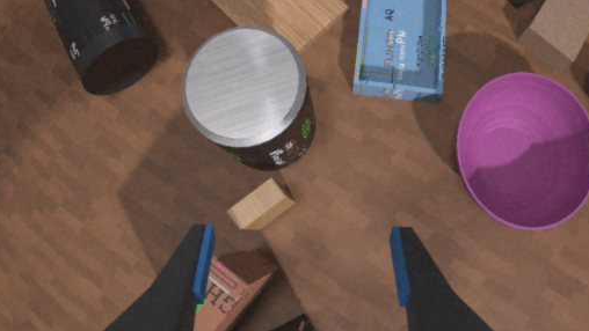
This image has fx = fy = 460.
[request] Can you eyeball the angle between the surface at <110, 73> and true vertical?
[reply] 0 degrees
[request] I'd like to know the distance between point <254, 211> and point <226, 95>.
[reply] 7.8 centimeters
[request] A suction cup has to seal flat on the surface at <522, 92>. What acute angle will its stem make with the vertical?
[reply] 64 degrees
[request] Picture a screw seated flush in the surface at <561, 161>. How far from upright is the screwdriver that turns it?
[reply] 53 degrees
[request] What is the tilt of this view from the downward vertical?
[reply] 10 degrees
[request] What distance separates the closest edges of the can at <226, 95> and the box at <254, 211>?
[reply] 1.3 centimeters
